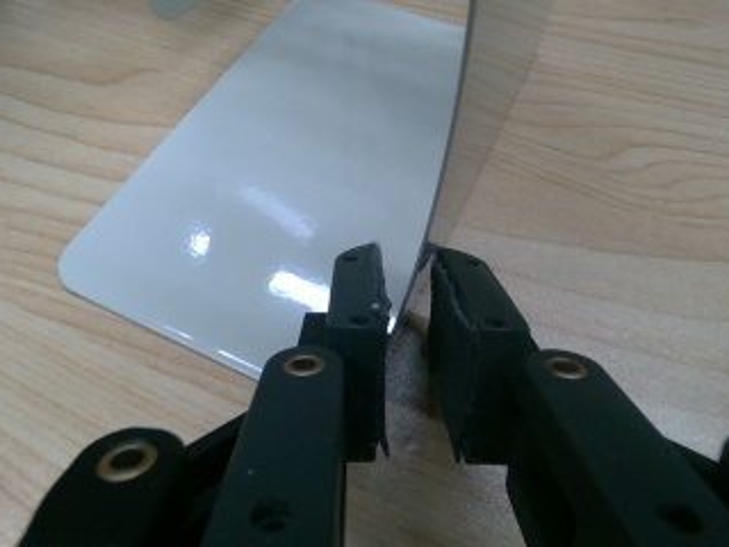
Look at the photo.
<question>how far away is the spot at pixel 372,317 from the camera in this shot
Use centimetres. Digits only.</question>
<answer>7.3</answer>
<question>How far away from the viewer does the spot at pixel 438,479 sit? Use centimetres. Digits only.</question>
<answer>9.6</answer>
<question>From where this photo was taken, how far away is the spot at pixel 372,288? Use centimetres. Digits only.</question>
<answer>8.0</answer>
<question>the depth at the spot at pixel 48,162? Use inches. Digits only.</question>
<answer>5.6</answer>
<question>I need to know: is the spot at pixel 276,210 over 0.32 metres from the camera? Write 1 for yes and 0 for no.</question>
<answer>0</answer>
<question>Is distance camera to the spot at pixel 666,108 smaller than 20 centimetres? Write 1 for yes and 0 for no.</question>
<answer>1</answer>
